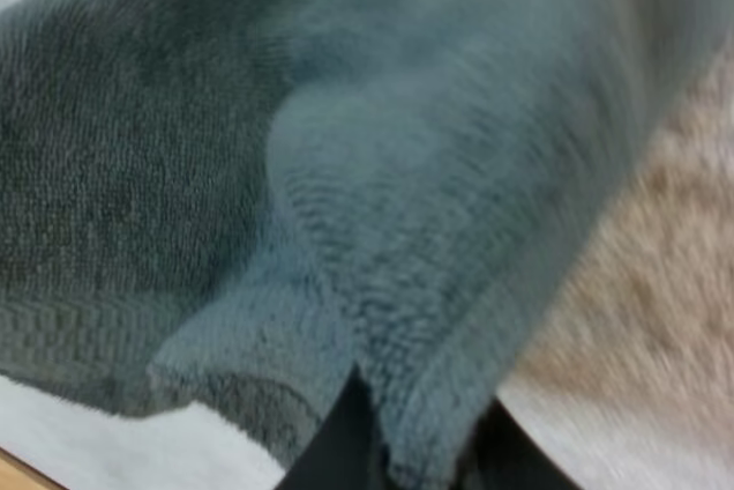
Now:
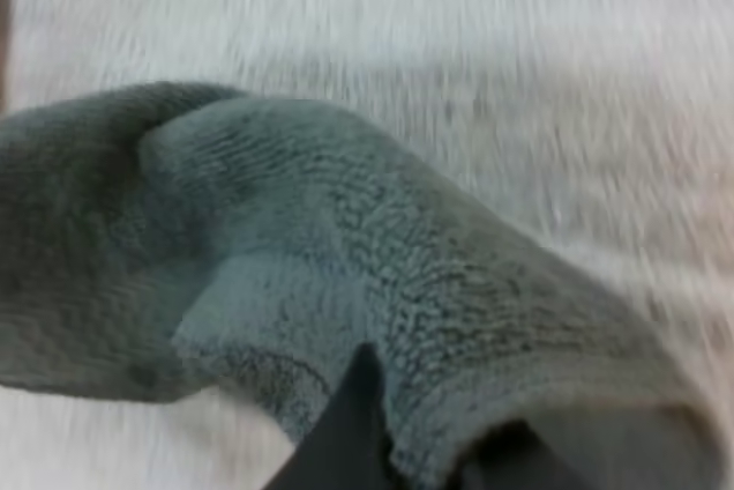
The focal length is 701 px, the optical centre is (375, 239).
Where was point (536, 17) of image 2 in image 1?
out of view
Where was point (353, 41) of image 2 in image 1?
out of view
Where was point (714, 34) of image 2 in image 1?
out of view
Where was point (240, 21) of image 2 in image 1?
out of view
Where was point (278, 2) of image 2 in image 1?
out of view
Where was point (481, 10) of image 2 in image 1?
out of view
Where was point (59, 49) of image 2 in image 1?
out of view
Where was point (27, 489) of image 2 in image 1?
out of view
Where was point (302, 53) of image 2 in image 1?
out of view
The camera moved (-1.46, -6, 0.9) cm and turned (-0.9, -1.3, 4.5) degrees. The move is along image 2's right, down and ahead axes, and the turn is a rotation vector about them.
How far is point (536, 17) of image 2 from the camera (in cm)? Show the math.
Match in image 1: out of view, so can't triangulate
Estimated depth ~ 24.6 cm
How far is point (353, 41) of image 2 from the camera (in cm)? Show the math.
Match in image 1: out of view, so can't triangulate
Estimated depth ~ 27.8 cm
